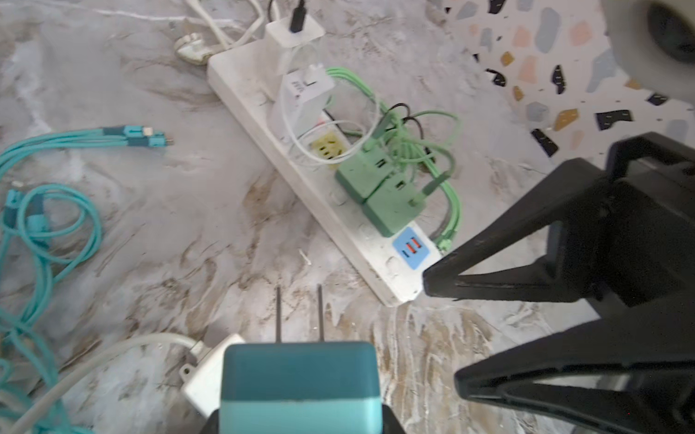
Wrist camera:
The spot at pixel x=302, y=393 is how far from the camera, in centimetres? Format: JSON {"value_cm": 7.2}
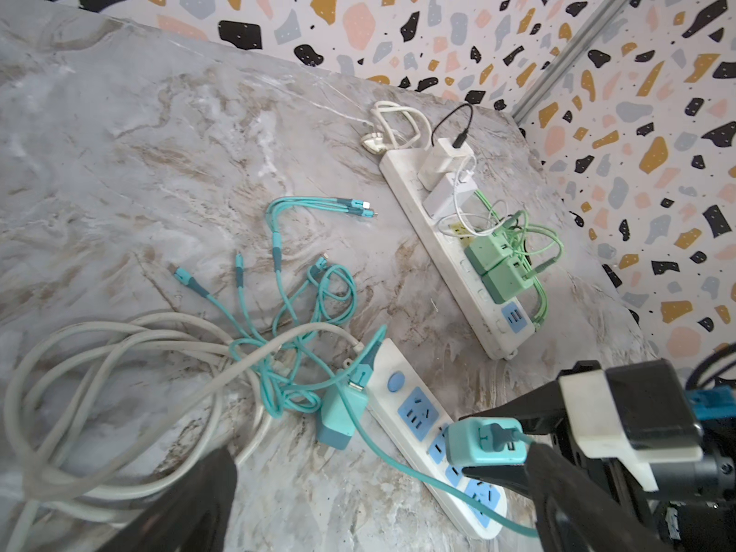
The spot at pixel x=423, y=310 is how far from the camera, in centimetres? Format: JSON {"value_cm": 37.4}
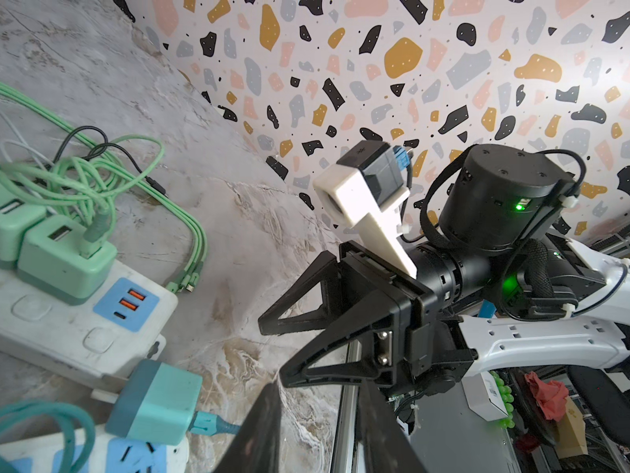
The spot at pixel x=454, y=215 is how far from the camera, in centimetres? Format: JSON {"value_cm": 20.1}
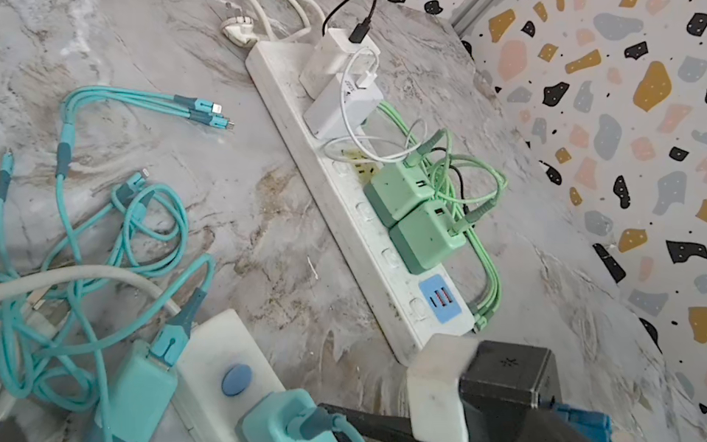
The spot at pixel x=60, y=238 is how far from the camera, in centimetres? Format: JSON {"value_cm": 28.2}
